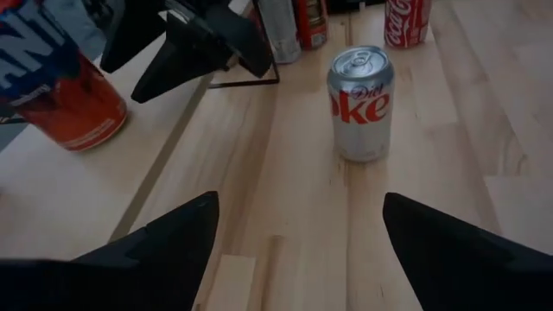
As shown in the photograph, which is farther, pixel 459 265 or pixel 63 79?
pixel 63 79

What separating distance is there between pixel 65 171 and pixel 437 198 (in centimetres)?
34.8

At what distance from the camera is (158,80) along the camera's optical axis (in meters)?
0.220

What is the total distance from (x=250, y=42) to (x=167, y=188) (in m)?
0.271

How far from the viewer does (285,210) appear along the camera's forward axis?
0.322m

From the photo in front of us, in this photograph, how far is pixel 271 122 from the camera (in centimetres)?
42.3

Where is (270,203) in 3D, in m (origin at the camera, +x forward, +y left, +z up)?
(0.333, 0.010, -0.054)

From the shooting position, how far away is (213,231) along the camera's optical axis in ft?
0.334

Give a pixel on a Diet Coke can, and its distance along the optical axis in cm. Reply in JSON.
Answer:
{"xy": [360, 103], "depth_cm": 26.4}

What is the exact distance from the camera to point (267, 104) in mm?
451

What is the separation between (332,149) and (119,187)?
247 mm

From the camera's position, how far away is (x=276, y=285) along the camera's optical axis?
0.892 feet

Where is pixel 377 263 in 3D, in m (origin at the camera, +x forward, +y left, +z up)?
(0.262, -0.093, -0.099)

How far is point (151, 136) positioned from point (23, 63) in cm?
9.1

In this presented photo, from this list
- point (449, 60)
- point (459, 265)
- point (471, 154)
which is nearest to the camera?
point (459, 265)

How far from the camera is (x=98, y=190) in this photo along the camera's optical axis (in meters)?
0.205

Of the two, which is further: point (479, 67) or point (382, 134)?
point (479, 67)

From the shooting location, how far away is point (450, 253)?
72mm
